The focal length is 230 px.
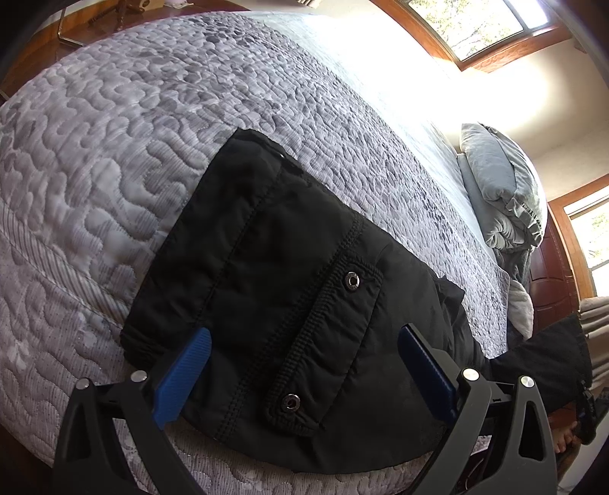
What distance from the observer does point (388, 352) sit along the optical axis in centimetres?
15.4

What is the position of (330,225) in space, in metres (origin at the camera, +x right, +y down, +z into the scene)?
(0.017, -0.020, 0.143)

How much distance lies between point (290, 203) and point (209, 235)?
5.0 cm

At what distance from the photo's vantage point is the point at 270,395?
0.343 ft

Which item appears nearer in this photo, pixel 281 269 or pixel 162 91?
pixel 281 269

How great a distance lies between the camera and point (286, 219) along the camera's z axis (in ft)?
0.418

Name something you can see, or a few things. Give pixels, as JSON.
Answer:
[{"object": "grey quilted bedspread", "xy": [114, 152]}]

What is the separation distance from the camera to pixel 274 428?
0.103 metres

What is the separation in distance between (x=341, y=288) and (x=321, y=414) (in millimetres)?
77

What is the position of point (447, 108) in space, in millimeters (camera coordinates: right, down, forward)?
(1223, -1280, 1390)

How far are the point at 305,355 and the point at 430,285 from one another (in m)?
0.175

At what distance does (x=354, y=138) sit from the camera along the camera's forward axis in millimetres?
335

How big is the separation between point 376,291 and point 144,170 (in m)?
0.179

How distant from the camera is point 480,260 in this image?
2.294 ft

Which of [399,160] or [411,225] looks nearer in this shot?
[411,225]

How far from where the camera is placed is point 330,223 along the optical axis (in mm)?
143

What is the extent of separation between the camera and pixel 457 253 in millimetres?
523

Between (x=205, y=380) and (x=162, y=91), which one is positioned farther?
(x=162, y=91)
